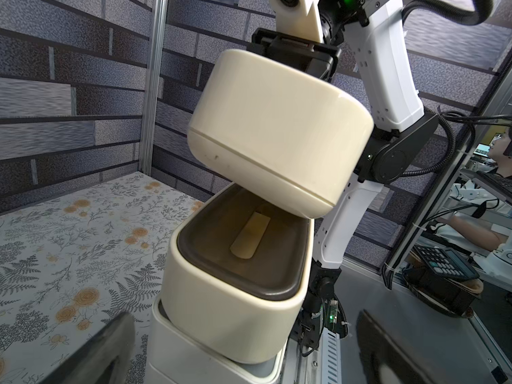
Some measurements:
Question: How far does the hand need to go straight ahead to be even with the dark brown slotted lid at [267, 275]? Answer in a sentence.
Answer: Measured along the approach axis, the fingertips are short of the dark brown slotted lid at [267, 275] by 6.5 cm.

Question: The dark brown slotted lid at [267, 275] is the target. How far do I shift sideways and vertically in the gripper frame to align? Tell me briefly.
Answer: Move the gripper 1.9 cm right and 4.4 cm down.

